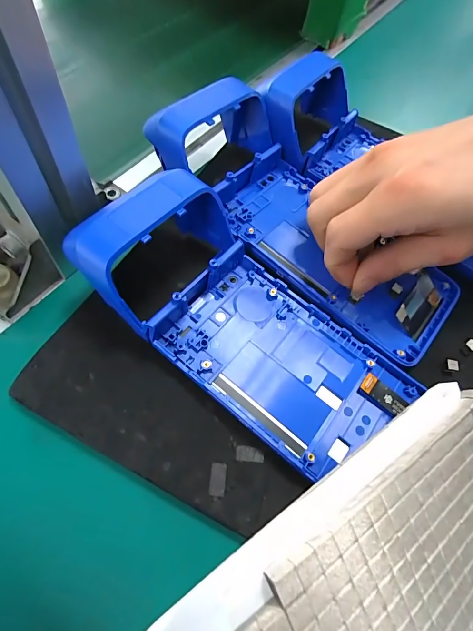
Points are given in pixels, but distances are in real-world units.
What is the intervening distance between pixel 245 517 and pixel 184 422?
5.2 cm

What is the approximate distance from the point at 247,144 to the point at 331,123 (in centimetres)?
9.1

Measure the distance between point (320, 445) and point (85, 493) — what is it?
123mm

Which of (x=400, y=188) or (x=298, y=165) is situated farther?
(x=298, y=165)

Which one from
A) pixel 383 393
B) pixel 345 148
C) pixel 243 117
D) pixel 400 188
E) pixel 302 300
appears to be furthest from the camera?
pixel 345 148

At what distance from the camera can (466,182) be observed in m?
0.155

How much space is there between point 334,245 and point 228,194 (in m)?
0.095

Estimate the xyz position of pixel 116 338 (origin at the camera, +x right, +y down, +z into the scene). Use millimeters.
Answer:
(-67, 13, 193)

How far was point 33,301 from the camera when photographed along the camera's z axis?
0.207 metres

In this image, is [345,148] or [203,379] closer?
[203,379]

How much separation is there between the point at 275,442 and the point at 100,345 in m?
0.107

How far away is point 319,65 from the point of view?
0.256 meters

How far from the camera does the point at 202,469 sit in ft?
0.546

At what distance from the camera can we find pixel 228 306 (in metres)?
0.204

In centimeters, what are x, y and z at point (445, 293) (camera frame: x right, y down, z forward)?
(14.0, -1.5, 23.1)

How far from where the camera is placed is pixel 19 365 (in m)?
0.191

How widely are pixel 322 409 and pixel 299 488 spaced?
1.61 inches

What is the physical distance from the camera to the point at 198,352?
0.609 feet

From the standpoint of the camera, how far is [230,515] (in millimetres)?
160

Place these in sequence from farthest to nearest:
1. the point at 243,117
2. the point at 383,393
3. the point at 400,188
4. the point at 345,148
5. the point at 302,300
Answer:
the point at 345,148 → the point at 243,117 → the point at 302,300 → the point at 383,393 → the point at 400,188

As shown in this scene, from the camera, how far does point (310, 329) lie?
0.202 metres

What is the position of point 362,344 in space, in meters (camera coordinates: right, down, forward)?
(0.074, 0.017, 0.200)

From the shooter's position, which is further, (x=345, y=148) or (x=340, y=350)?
(x=345, y=148)
